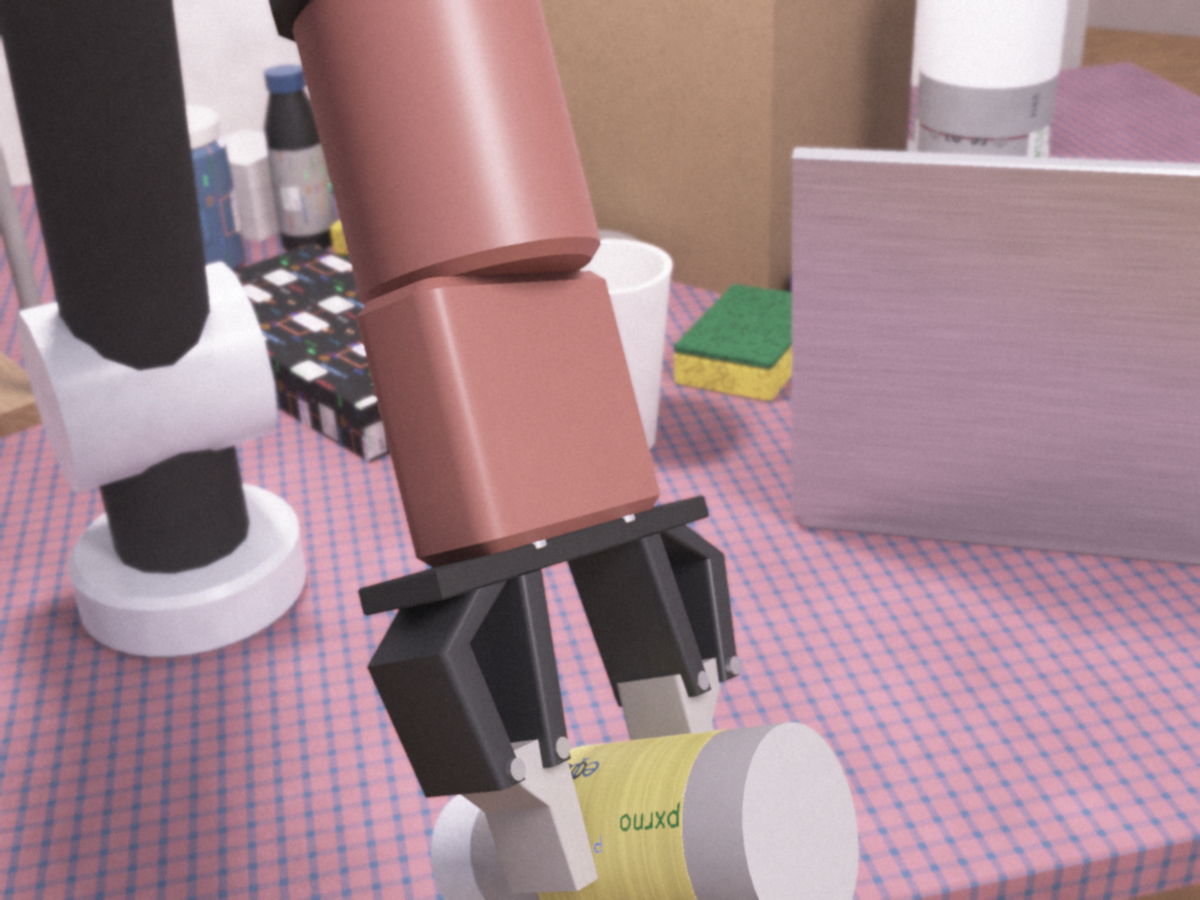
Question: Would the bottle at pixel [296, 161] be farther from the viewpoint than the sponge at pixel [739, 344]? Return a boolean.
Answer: true

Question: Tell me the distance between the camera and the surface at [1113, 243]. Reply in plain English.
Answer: The estimated depth of the surface at [1113, 243] from the camera is 24.7 inches.

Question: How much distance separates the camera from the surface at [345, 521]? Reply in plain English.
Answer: The distance from the camera to the surface at [345, 521] is 31.6 inches.

